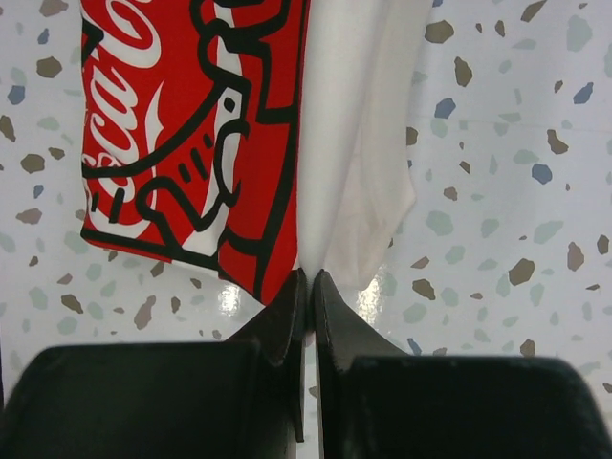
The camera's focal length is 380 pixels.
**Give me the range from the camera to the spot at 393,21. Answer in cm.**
24.5 cm

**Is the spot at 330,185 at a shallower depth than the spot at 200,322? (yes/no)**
yes

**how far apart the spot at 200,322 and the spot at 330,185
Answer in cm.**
19.7 cm

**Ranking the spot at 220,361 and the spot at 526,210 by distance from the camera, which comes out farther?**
the spot at 526,210

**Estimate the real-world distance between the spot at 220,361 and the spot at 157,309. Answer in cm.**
28.8 cm

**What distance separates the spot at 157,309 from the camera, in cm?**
29.3 cm

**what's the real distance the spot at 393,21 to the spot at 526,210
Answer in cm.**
15.8 cm

